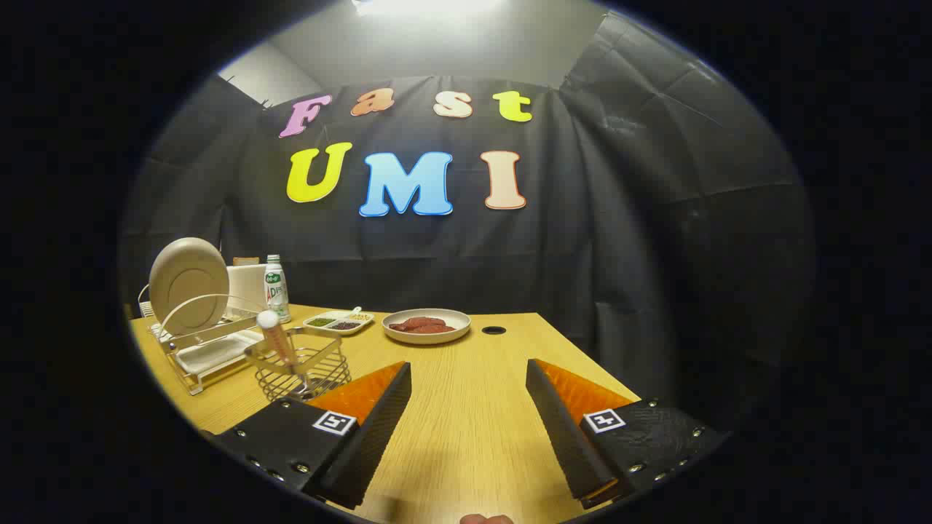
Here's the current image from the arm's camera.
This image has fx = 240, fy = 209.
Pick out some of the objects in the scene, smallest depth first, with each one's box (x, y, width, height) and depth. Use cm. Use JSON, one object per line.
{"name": "white bottle", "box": [264, 255, 27, 69], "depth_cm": 44.3}
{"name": "white divided sauce tray", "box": [302, 311, 72, 25], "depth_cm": 53.9}
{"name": "white plate", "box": [382, 309, 89, 36], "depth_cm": 54.1}
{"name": "yellow letter U", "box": [286, 142, 66, 61], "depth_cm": 71.8}
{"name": "blue letter M", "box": [359, 152, 93, 65], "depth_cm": 79.3}

